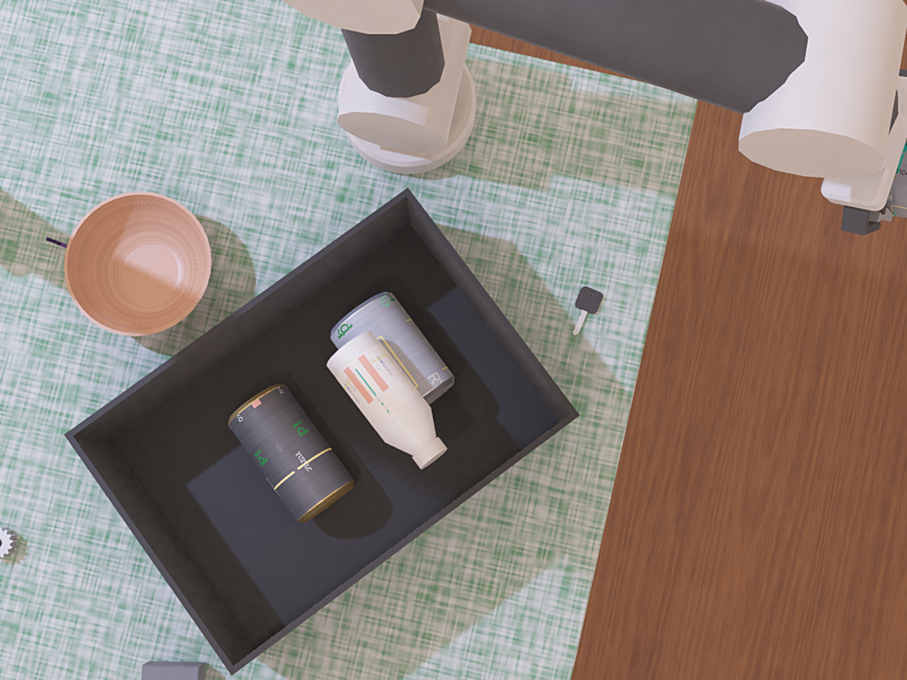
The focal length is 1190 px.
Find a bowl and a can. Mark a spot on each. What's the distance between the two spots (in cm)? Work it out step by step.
Bowl: pixel (137, 264), depth ≈ 119.6 cm
Can: pixel (290, 452), depth ≈ 110.6 cm
Gap in the image plane ≈ 24.6 cm
Depth gap = 119.6 - 110.6 = 9.0 cm
Total distance = √(gap in the image plane² + depth gap²) = √(24.6² + 9.0²) = 26.2 cm
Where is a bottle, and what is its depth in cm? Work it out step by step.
Location: (387, 397)
Edges: (345, 344), (434, 459)
Size in the image = √((434 - 345)² + (459 - 344)²) = 145 px
Actual size ≈ 13.1 cm
Depth = focal length × actual size / size in the image = 1190 × 13.1 / 145 = 107.5 cm
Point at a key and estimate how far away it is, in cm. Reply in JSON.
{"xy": [586, 304], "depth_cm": 119.0}
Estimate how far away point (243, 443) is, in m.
1.126
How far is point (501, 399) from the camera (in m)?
1.179
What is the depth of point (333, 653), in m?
1.149
